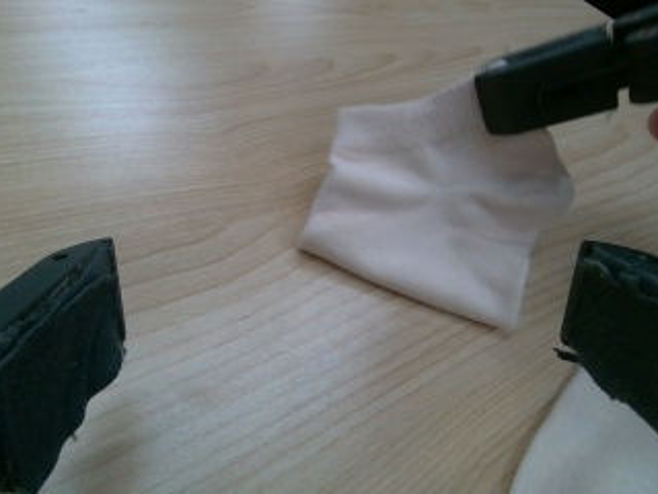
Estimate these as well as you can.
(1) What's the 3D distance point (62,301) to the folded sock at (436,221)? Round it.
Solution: Roughly 14 centimetres
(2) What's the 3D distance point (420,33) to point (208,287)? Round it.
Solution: Roughly 26 centimetres
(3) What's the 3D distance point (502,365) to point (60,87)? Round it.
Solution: Roughly 20 centimetres
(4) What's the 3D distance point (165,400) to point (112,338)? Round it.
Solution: Roughly 4 centimetres
